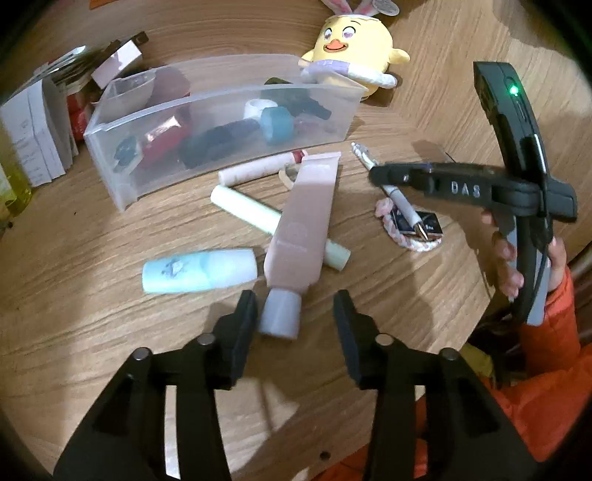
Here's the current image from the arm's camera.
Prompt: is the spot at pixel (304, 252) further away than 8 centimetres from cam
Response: yes

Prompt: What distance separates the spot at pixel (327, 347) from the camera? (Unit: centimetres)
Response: 12.1 centimetres

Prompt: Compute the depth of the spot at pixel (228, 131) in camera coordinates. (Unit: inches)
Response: 6.4 inches

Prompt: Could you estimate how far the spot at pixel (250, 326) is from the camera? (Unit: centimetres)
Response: 9.4 centimetres

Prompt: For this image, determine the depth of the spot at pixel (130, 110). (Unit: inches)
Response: 7.7 inches

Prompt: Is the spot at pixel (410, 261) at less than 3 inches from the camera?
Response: no

